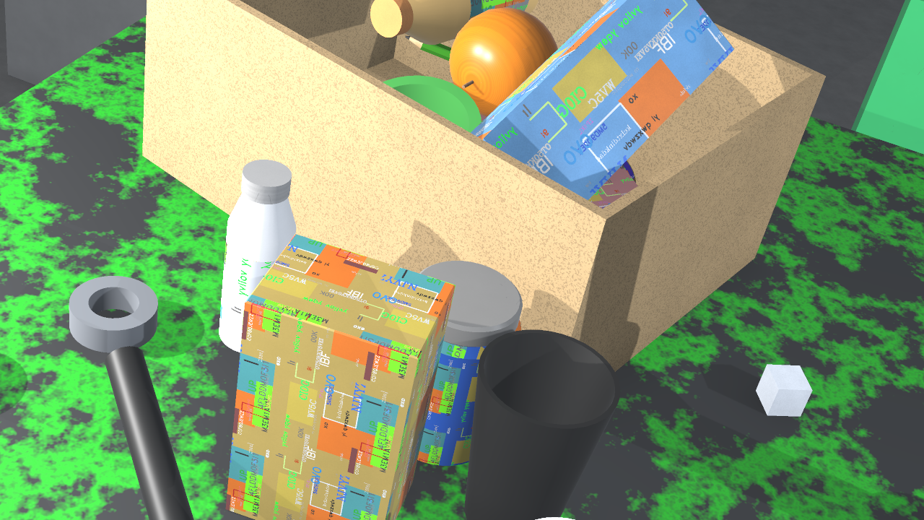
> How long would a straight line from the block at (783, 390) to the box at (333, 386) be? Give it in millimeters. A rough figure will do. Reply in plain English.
Around 358 mm, point to point.
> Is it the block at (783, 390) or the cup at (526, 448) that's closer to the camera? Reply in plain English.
The cup, by the look of it.
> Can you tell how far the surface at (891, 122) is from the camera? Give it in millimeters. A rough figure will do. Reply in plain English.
That's 2419 mm.
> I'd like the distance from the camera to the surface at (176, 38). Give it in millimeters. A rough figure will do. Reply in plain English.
Estimated at 908 mm.
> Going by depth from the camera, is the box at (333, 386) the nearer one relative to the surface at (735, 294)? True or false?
True
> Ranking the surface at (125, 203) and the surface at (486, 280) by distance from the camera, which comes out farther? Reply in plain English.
I'd go with the surface at (125, 203).
